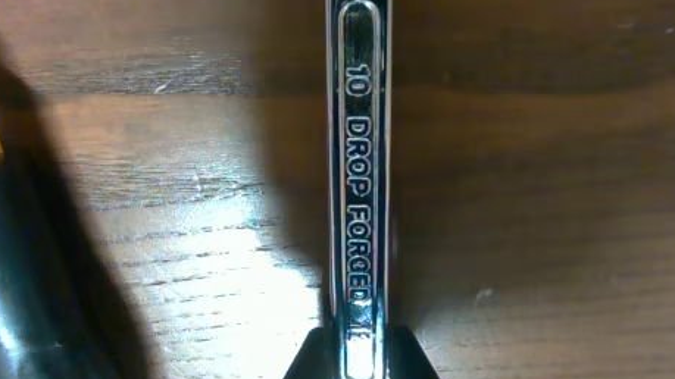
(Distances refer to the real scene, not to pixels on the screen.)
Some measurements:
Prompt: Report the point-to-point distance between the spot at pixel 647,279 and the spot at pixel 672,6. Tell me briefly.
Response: Estimated: 50 millimeters.

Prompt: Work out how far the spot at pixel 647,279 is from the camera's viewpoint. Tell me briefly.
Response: Close to 90 millimeters.

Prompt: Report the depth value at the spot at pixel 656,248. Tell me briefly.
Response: 87 millimeters from the camera.

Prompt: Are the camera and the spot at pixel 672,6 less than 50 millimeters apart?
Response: no

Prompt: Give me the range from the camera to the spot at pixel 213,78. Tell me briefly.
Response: I'd say 81 millimeters.

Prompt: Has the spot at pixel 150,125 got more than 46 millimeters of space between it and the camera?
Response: yes

